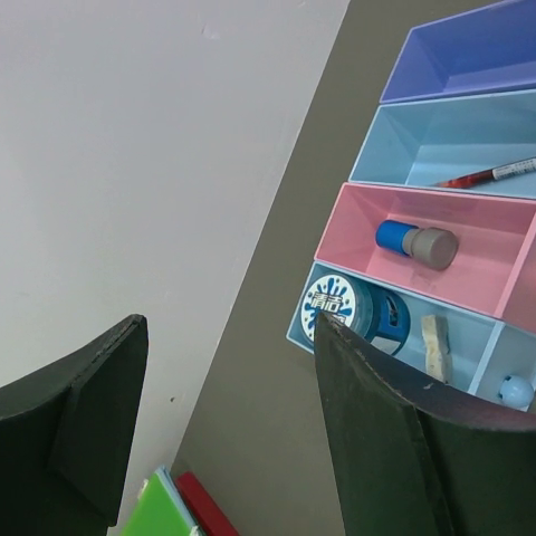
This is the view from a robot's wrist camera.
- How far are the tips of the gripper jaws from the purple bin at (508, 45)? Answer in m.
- I estimate 0.364 meters.
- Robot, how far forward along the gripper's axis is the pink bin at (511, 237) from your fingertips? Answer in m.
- The pink bin at (511, 237) is 0.149 meters ahead.
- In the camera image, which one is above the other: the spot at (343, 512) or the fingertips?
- The fingertips appear above the spot at (343, 512) in the camera image.
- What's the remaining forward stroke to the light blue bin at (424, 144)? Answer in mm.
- 276 millimeters from the fingertips.
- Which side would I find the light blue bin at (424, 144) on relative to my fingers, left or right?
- Right, as far as I can tell.
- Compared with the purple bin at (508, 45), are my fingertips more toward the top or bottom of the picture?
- The fingertips are nearer the bottom of the picture than the purple bin at (508, 45).
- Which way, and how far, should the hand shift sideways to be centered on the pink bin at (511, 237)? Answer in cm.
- My estimate is 21.3 centimeters right.
